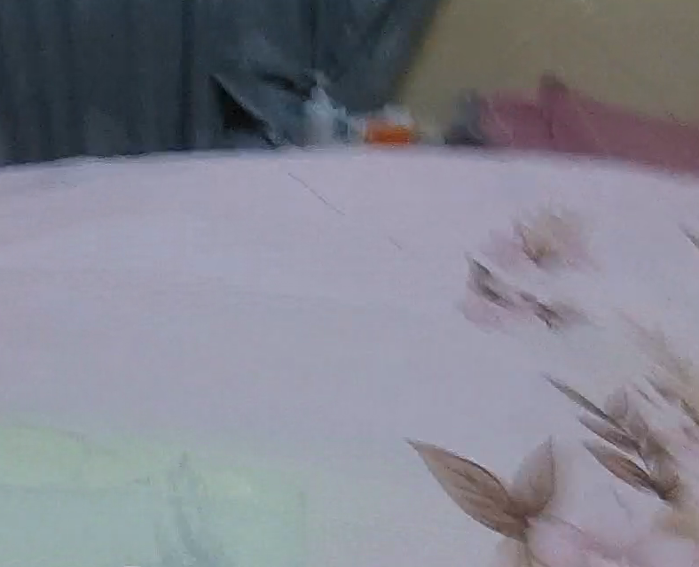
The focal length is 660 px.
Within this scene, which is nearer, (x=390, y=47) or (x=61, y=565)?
(x=61, y=565)

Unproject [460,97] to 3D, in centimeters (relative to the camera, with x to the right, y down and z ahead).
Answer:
(25.4, -42.2, 142.5)

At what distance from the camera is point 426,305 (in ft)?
0.871

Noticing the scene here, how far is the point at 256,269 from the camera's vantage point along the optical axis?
275 millimetres

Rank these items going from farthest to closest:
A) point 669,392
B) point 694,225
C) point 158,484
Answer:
1. point 694,225
2. point 669,392
3. point 158,484

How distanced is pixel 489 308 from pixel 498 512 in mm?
101

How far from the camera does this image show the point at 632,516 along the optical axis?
0.606 feet

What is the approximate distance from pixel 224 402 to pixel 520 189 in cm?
22.4

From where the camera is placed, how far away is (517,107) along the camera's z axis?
1395 millimetres

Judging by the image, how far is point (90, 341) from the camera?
8.99 inches

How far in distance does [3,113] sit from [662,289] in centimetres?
138.0

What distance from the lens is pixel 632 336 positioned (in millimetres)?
262

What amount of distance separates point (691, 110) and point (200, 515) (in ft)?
5.433

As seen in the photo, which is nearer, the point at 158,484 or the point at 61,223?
the point at 158,484

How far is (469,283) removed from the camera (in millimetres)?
281

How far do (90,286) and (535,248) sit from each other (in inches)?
7.97

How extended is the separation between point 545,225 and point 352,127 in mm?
1032

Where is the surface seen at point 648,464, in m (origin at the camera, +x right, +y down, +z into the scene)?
(0.104, 0.056, 0.203)

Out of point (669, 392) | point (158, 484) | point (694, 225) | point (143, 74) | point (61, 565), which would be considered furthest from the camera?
point (143, 74)

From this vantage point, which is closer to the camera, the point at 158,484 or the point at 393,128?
the point at 158,484

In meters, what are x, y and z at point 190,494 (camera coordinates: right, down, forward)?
(-0.044, 0.059, 0.174)

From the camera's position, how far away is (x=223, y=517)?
169 millimetres

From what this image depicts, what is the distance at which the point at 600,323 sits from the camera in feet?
0.875
